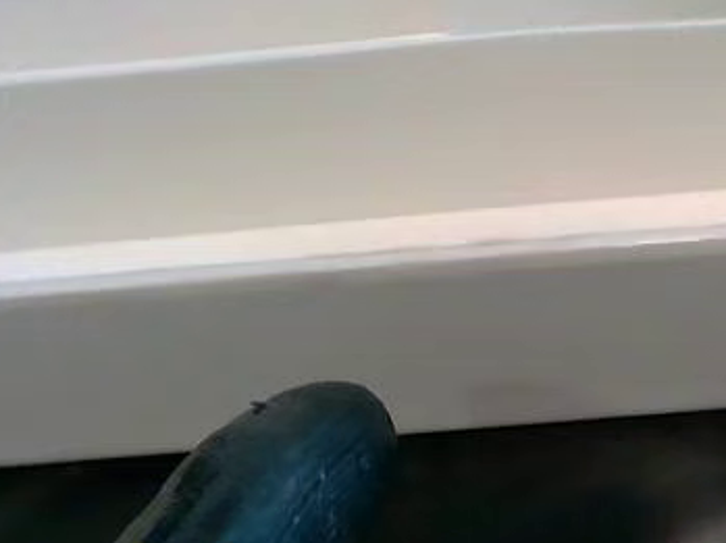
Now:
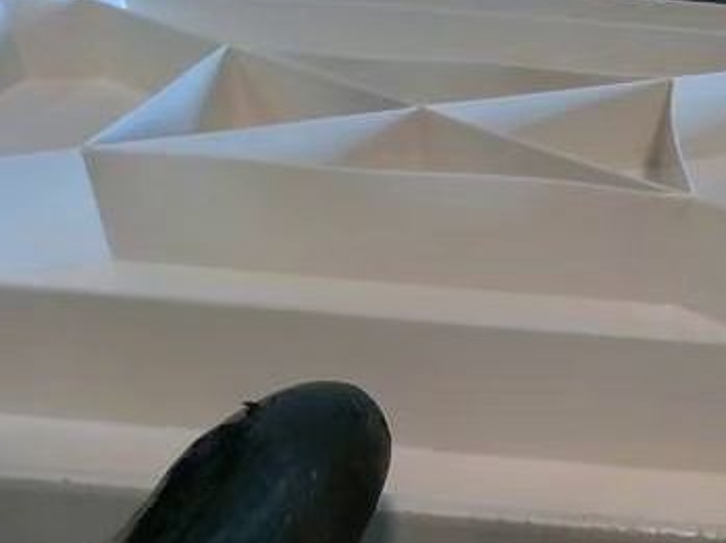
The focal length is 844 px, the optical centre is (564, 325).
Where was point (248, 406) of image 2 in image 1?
on the gripper
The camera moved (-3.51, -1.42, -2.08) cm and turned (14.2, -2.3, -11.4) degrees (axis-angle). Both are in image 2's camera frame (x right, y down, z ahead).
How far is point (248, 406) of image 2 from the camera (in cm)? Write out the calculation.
Same point in image 1: it moves with the camera, so can't triangulate
Depth ≈ 8.5 cm
